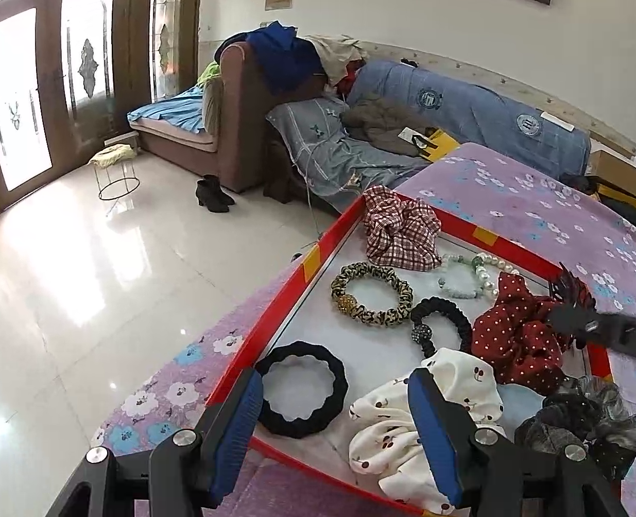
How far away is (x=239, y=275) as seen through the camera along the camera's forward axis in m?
1.381

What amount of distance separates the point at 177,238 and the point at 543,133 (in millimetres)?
2006

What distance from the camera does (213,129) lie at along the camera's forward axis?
167.8 cm

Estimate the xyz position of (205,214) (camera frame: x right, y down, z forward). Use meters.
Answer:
(-0.652, -0.261, 1.747)

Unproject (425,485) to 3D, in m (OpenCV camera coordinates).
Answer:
(0.044, 0.094, 0.102)

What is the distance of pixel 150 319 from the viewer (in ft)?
3.805

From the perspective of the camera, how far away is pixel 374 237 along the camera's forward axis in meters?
0.250

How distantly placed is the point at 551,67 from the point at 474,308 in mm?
1947

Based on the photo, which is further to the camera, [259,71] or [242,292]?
[259,71]

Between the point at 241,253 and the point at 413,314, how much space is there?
4.464ft

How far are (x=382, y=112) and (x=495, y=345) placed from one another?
1.726 m

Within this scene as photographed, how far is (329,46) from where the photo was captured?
5.320 feet

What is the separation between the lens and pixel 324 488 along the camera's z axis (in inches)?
5.06

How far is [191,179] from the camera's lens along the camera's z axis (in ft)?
6.826

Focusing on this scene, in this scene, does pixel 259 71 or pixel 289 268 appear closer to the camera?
pixel 289 268

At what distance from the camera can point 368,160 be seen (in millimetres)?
1399

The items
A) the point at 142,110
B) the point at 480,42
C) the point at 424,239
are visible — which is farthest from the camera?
the point at 142,110

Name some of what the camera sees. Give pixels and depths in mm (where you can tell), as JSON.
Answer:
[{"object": "plaid scrunchie", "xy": [398, 233], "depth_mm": 264}, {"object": "cluttered sofa", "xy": [393, 99], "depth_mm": 1671}, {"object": "black beaded hair tie", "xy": [440, 323]}, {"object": "red-rimmed tray", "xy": [284, 310], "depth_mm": 198}, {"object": "tiled floor", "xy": [82, 284], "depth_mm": 1287}, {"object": "leopard hair tie", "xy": [373, 293]}]
